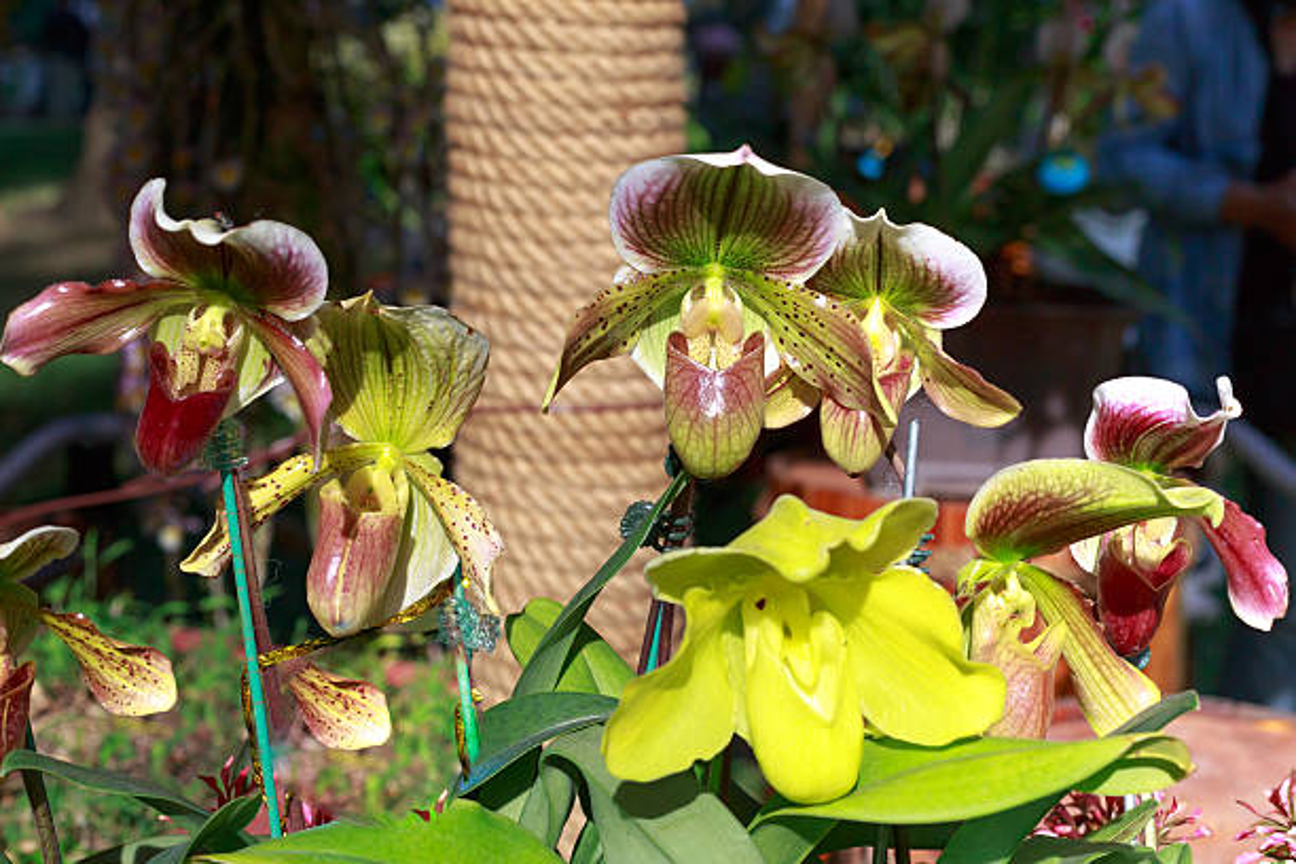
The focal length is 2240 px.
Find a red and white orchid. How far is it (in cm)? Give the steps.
Pixel: (723, 299)
Opposite edges: (689, 155), (748, 452)
Span in pixels = √((748 - 689)² + (452 - 155)²) = 303 px
Actual span ≈ 11.0 cm
Depth = focal length · actual span / span in pixels = 2240 · 11.0 / 303 = 81.3 cm
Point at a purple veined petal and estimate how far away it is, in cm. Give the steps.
Pixel: (725, 217)
Opposite edges: (608, 208), (846, 225)
Span in pixels = √((846 - 608)² + (225 - 208)²) = 239 px
Actual span ≈ 8.5 cm
Depth = focal length · actual span / span in pixels = 2240 · 8.5 / 239 = 79.7 cm
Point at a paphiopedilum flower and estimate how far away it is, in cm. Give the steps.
Pixel: (803, 653)
Opposite edges: (608, 721), (956, 610)
Span in pixels = √((956 - 608)² + (721 - 610)²) = 365 px
Actual span ≈ 12.8 cm
Depth = focal length · actual span / span in pixels = 2240 · 12.8 / 365 = 78.6 cm
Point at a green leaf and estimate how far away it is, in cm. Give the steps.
Pixel: (996, 778)
Opposite edges: (759, 820), (1186, 752)
Span in pixels = √((1186 - 759)² + (820 - 752)²) = 432 px
Actual span ≈ 15.1 cm
Depth = focal length · actual span / span in pixels = 2240 · 15.1 / 432 = 78.3 cm
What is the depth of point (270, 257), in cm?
77.6
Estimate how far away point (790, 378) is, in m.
0.865
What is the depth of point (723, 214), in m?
0.799
